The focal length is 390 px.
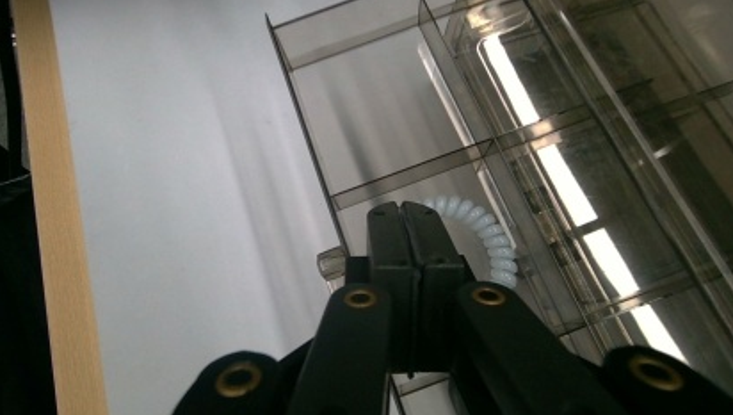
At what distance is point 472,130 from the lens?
229 mm

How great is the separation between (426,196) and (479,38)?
0.108 metres

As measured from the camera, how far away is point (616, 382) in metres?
0.054

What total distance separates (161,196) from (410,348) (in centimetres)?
19.8

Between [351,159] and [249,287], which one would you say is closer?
[249,287]

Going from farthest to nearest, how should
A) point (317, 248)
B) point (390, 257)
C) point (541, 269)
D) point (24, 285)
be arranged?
point (24, 285) > point (317, 248) > point (541, 269) > point (390, 257)

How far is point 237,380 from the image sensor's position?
56 mm

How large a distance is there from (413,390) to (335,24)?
23.5 cm

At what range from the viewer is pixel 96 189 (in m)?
0.226

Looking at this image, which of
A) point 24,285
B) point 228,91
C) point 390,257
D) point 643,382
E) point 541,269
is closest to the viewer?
point 643,382

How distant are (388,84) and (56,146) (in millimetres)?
224

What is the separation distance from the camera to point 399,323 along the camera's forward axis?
0.079 metres

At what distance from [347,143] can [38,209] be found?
0.657 feet

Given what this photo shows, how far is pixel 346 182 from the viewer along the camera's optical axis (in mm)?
230

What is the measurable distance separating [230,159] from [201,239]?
0.051m

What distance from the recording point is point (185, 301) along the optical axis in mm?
209

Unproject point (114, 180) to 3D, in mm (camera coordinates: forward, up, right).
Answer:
(228, 16, -150)

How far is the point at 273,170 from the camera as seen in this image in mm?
232

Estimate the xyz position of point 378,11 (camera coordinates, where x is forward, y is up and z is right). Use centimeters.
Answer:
(27.0, 13.7, 0.8)

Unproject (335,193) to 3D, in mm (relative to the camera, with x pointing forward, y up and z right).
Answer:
(227, 8, -18)

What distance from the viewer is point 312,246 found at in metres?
0.218

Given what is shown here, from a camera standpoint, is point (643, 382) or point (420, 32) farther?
point (420, 32)

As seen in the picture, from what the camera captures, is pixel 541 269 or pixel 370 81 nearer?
pixel 541 269
